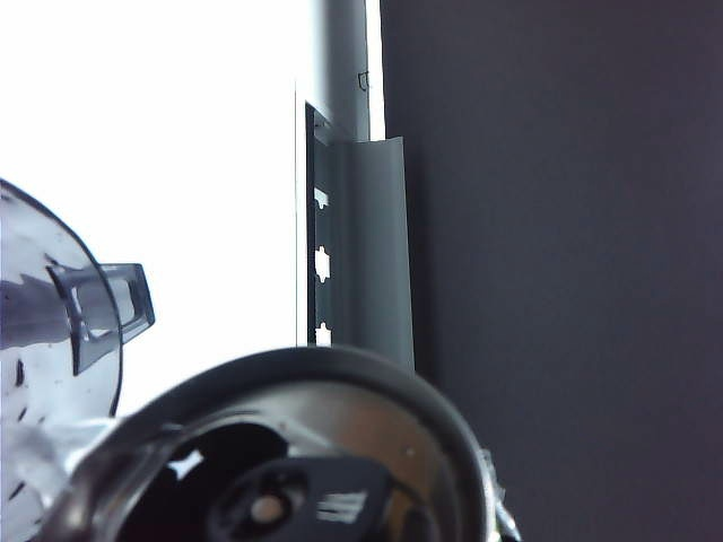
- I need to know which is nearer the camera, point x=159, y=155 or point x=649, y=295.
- Point x=159, y=155 is nearer.
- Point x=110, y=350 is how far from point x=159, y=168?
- About 16.9 cm, straight-line.
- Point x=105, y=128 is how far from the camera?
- Maybe 24.2 cm.
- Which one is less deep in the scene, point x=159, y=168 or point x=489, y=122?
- Point x=159, y=168, it seems.
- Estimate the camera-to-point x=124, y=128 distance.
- Looks like 25.3 cm.
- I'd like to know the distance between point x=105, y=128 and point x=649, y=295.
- roughly 39.2 cm
